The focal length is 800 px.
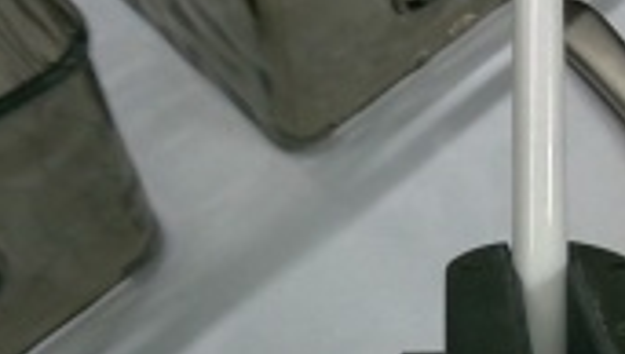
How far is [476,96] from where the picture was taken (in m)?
0.23

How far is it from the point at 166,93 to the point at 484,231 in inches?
3.72

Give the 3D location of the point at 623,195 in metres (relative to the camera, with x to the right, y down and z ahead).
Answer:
(0.086, 0.004, 0.209)

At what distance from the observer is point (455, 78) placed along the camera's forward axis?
0.755ft

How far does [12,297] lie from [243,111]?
8.0cm

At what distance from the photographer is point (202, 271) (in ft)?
0.67

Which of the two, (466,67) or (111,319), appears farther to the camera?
(466,67)

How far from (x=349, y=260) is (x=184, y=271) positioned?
0.132 ft

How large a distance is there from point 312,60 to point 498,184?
0.06 meters

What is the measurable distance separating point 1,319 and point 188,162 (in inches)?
2.47

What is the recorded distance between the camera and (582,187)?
211mm

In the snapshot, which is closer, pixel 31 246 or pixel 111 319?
pixel 31 246

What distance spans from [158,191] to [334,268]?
0.05m

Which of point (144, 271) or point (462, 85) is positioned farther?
point (462, 85)

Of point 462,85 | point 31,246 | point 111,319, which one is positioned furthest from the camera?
point 462,85

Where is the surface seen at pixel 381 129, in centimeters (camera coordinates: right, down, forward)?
(2.0, -1.3, 22.2)

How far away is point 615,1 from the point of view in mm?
243

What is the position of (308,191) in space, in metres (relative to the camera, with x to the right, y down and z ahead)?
(0.000, 0.004, 0.214)

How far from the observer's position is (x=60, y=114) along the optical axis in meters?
0.15

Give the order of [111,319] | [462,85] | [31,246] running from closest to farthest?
[31,246]
[111,319]
[462,85]

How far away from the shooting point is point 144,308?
20.0 cm

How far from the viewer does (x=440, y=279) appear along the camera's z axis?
20.0 cm

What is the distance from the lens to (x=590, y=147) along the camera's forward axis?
21.7cm
